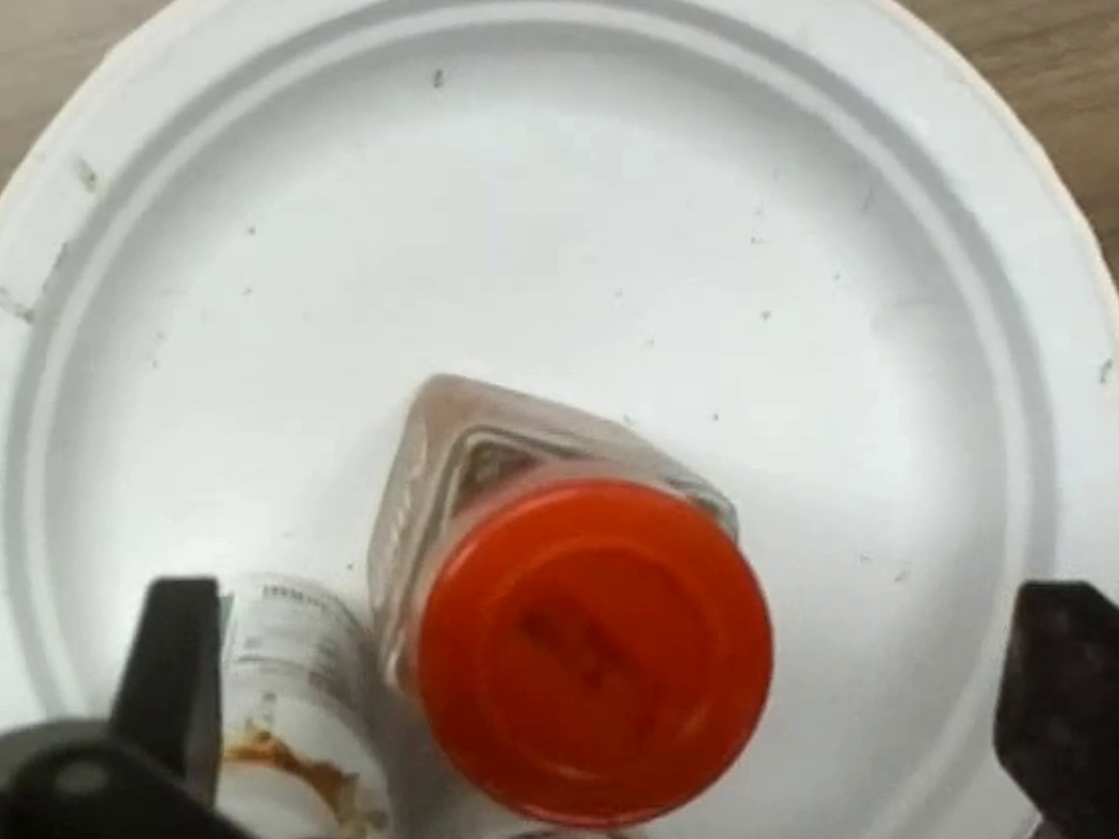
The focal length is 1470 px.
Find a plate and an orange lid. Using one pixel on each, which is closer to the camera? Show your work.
Plate: pixel (535, 137), depth ~ 27.2 cm
Orange lid: pixel (597, 613), depth ~ 17.5 cm
Compare the depths: 17.5 < 27.2
Answer: orange lid
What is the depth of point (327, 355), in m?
0.28
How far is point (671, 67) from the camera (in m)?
0.26
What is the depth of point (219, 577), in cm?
28.3
